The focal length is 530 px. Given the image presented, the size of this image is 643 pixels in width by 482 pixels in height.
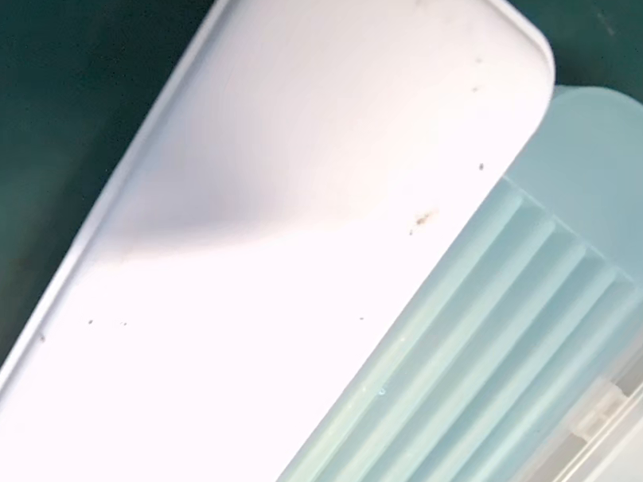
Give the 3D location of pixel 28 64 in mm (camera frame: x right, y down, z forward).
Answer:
(-82, -46, 134)

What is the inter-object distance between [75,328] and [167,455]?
4.7 centimetres

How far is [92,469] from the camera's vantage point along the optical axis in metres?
0.152

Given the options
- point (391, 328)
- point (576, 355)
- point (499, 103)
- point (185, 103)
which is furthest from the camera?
point (576, 355)

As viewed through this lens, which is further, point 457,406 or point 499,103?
point 457,406

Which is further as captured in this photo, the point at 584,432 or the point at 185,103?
the point at 584,432

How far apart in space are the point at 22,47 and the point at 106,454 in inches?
4.45

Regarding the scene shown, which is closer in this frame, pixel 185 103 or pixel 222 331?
pixel 185 103

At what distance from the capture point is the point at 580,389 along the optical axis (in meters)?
0.204

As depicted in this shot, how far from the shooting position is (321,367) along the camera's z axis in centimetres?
16.7

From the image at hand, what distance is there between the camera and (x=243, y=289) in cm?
14.7

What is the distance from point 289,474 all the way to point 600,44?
0.162 meters

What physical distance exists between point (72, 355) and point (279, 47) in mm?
95

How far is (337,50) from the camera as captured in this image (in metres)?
0.133

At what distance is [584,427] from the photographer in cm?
20.9

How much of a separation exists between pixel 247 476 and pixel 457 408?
0.237ft

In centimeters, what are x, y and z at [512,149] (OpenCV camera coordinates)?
(4.8, -2.3, 15.4)

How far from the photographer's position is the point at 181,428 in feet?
0.512

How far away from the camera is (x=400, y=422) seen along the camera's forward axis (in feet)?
0.622

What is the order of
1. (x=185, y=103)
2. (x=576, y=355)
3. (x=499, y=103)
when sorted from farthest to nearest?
1. (x=576, y=355)
2. (x=499, y=103)
3. (x=185, y=103)

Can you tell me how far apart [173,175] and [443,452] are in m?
0.131

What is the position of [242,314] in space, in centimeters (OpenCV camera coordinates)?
(-2.3, 1.9, 14.9)

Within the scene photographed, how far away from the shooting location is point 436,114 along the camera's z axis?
0.476ft
